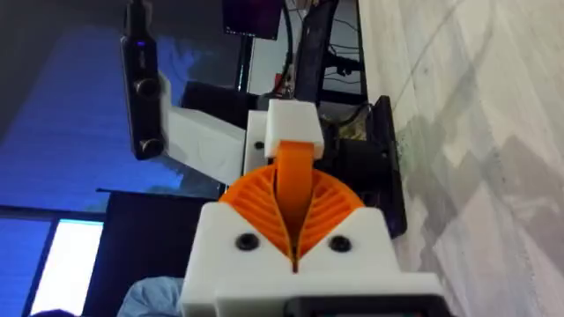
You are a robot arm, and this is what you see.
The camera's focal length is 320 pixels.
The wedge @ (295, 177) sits 173 mm from the camera.
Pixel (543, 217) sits 211 mm from the camera.
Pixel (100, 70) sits 2559 mm from the camera.
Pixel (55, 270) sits 2171 mm from the camera.
